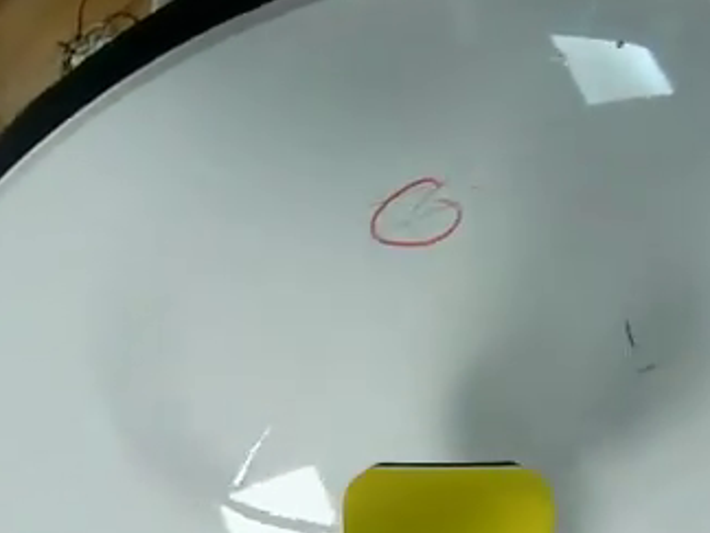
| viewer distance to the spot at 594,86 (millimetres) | 197 |
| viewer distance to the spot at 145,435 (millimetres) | 201 |
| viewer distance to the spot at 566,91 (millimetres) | 199 |
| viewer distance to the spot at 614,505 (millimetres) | 154 |
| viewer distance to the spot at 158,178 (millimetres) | 229 |
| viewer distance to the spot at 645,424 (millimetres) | 160 |
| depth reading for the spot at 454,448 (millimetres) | 174 |
